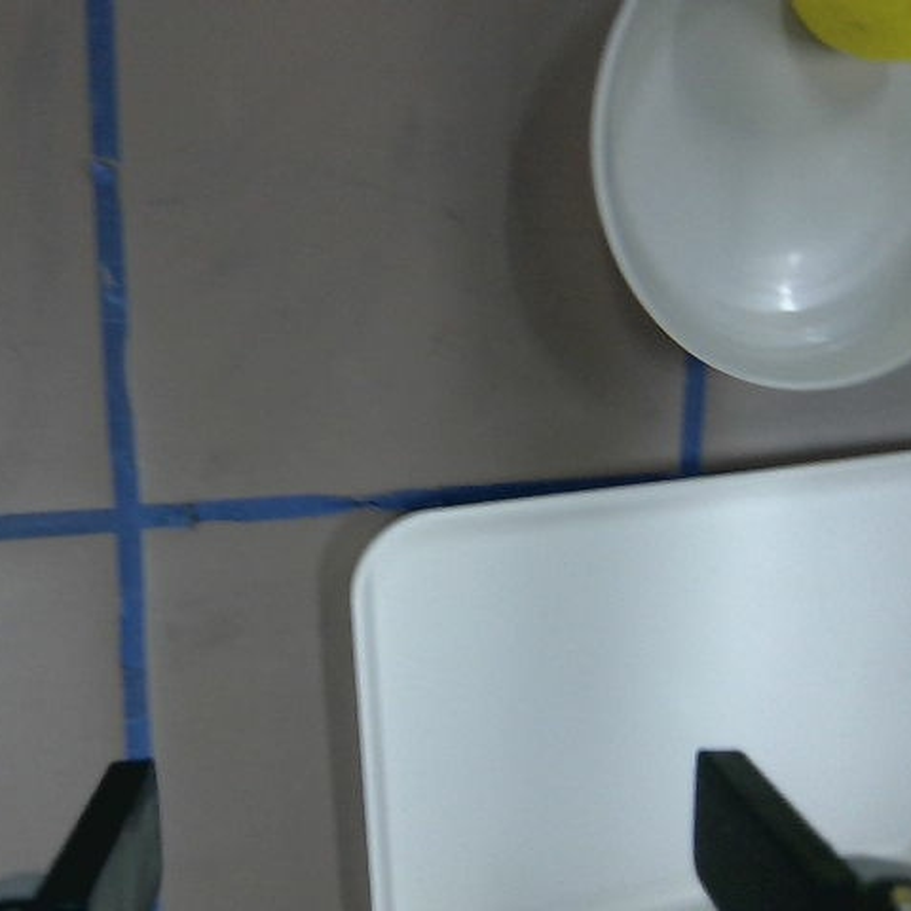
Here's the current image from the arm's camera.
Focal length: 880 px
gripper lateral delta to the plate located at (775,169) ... 6 inches to the right
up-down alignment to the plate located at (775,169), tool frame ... 6 inches up
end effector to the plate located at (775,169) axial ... 9 inches
